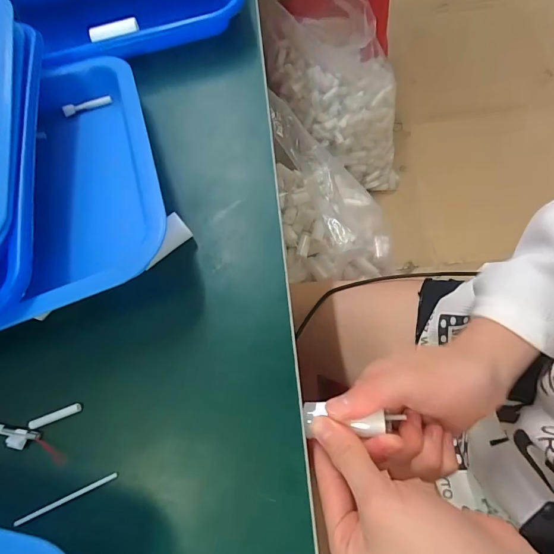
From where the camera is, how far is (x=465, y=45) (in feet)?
4.452

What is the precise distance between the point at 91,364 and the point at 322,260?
1.509 feet

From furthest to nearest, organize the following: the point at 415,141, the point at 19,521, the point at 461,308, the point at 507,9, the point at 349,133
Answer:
the point at 507,9, the point at 415,141, the point at 349,133, the point at 461,308, the point at 19,521

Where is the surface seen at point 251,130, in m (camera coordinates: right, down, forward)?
(-0.021, -0.118, 0.297)

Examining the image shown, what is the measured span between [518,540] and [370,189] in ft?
3.241

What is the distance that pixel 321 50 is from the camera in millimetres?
872

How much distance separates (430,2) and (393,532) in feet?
5.202

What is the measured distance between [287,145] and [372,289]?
25.9cm

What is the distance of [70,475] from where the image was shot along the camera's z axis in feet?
0.704

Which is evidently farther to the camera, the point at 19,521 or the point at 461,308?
the point at 461,308

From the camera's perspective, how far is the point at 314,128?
35.95 inches

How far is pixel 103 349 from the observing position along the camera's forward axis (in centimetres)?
23.9

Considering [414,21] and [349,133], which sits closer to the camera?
[349,133]

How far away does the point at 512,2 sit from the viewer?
1342mm

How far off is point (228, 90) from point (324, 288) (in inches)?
10.86

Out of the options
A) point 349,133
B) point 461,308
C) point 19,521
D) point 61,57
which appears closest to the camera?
point 19,521

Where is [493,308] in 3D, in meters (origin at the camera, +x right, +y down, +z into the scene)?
(0.142, 0.021, 0.242)

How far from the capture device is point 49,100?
0.981ft

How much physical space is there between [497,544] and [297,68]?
0.995m

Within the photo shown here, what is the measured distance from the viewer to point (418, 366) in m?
0.216

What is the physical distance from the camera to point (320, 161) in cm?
58.1

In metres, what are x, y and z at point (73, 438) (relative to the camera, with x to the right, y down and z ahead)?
(-0.123, 0.098, 0.223)

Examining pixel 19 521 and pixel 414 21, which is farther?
pixel 414 21
